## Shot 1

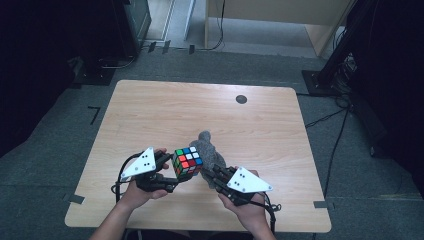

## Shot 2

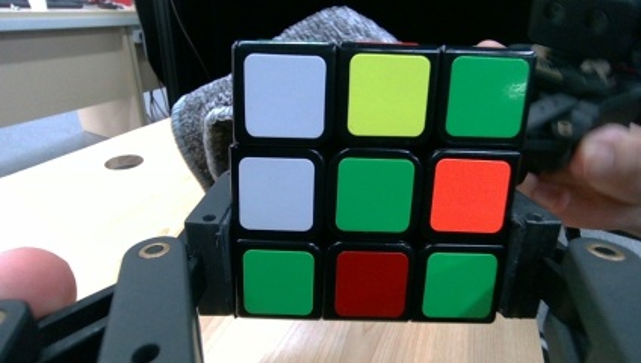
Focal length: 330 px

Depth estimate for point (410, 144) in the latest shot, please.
I'd say 74 millimeters.
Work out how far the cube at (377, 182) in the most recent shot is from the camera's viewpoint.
It's roughly 75 millimeters from the lens.
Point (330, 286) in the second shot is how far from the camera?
I'd say 81 millimeters.
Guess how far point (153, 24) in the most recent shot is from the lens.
1403 millimeters or so.
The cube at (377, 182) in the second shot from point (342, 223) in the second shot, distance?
Around 13 millimeters, point to point.
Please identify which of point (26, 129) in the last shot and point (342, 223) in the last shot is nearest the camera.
point (342, 223) in the last shot
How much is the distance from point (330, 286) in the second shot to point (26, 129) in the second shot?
Close to 2371 millimeters.
